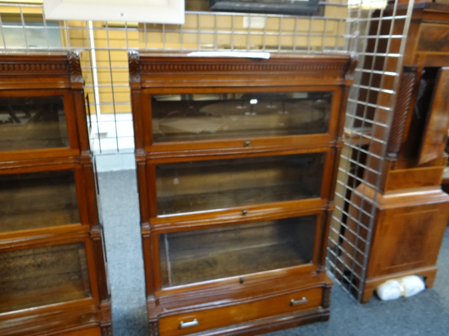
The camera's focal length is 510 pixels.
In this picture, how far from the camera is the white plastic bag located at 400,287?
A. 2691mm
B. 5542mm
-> A
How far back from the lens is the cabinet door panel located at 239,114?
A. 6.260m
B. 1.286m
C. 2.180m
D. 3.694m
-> C
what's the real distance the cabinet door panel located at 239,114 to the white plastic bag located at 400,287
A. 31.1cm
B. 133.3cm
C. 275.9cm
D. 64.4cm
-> B
